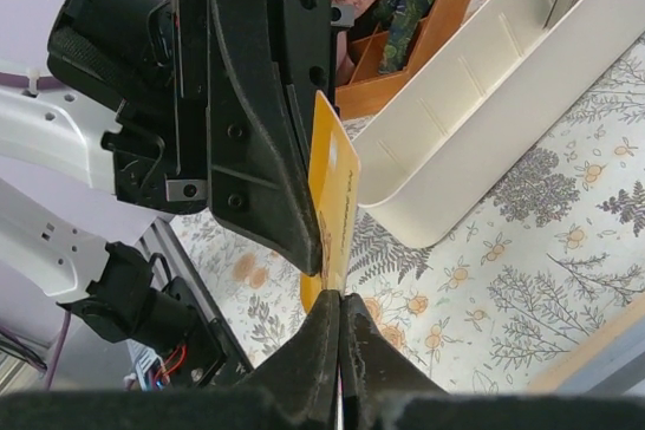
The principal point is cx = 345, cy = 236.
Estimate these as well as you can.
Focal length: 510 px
Question: What is the vector from the point where the gripper's fingertips close together to the gold credit card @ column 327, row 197? Camera axes: x right, y down, z forward. Unit: centimeters.
Answer: (-0.4, -3.0, 0.4)

